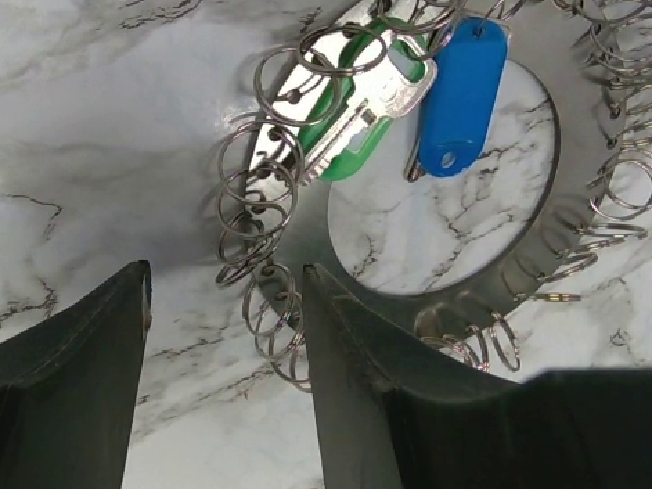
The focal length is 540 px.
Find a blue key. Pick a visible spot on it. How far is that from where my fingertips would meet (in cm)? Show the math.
Where the fingertips would meet: pixel (224, 276), depth ≈ 14.9 cm
Blue key: pixel (457, 110), depth ≈ 16.0 cm
Forward = object depth - fingertip depth = 16.0 - 14.9 = 1.1 cm
Right of the fingertips ≈ 6.9 cm
Down from the fingertips ≈ -4.8 cm
Straight-line distance = sqrt(forward^2 + right^2 + down^2) = sqrt(1.1^2 + 6.9^2 + (-4.8)^2) = 8.5 cm
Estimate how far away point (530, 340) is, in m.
0.229
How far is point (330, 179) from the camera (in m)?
0.161
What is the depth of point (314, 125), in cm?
15.2
